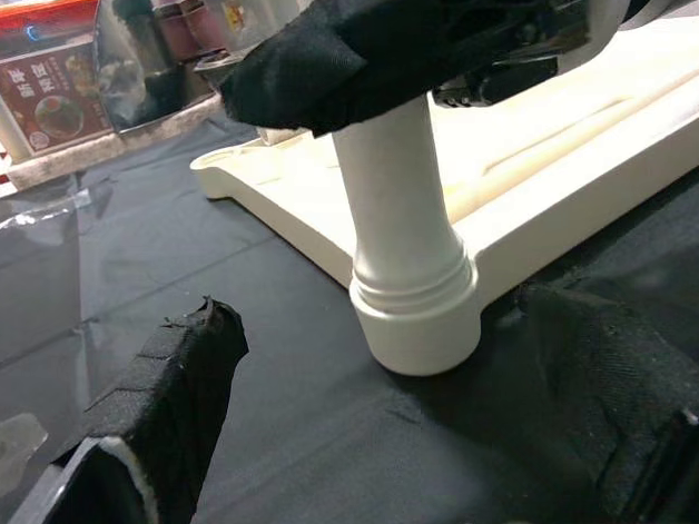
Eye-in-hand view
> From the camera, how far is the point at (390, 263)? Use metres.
0.157 metres
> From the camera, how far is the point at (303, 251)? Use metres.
0.304 metres
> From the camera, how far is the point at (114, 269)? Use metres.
0.364 metres
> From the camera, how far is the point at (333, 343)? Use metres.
0.224 metres
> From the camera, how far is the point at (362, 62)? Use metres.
0.094 metres
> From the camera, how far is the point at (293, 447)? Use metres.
0.177 metres
